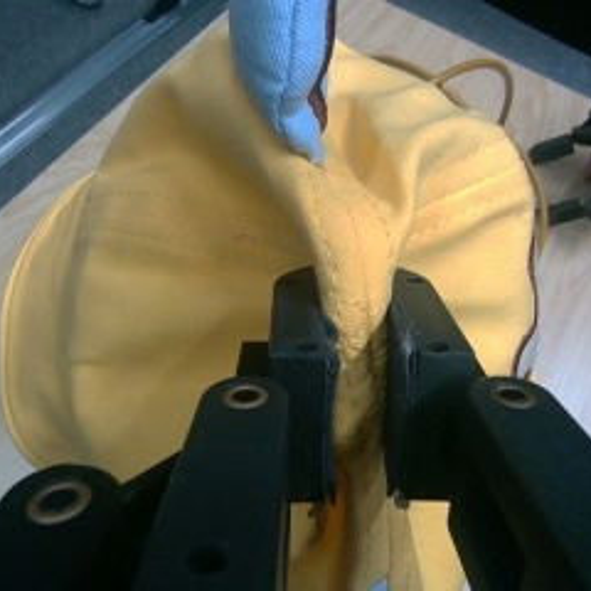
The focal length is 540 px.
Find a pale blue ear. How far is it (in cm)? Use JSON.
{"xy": [281, 30], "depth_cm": 8.6}
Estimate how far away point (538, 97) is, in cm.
59.7
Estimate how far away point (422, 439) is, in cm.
8.2
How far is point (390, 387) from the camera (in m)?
0.089
